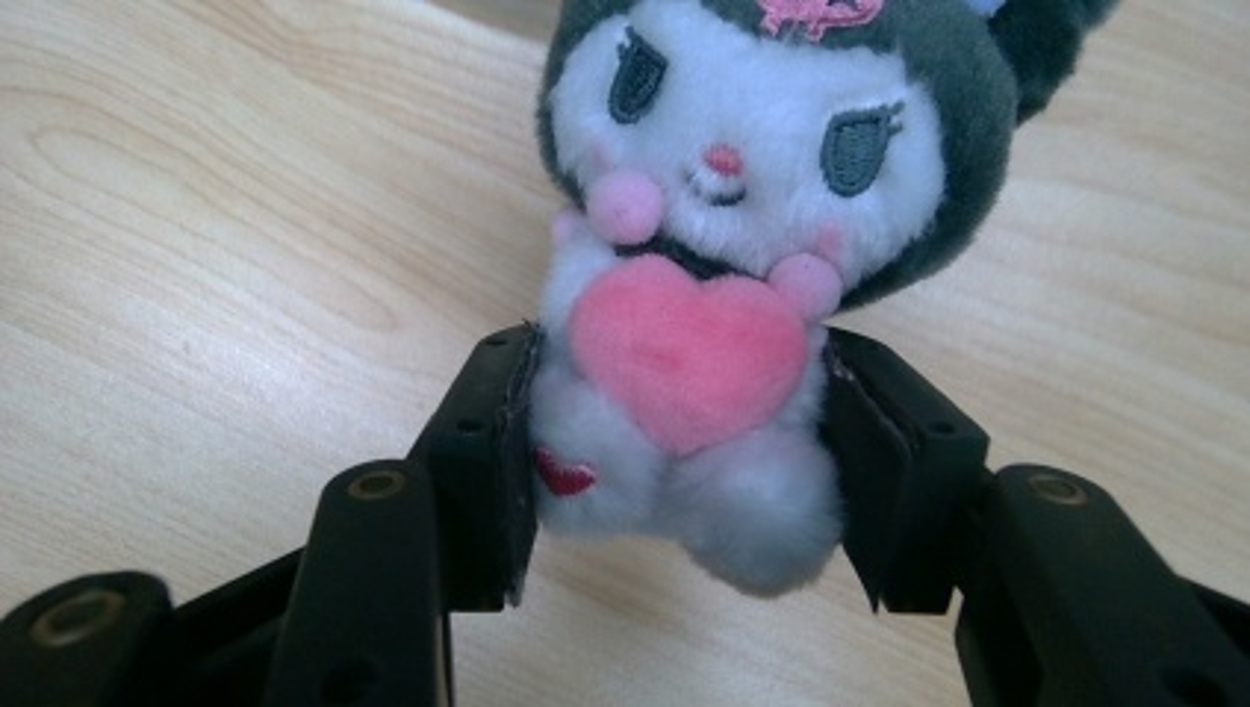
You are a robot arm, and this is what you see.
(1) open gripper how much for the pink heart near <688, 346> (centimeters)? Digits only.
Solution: 2.5
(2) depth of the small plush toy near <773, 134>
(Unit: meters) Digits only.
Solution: 0.072
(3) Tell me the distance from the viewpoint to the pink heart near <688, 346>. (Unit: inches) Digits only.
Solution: 2.8
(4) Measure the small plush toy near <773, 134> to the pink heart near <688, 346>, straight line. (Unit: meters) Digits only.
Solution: 0.026
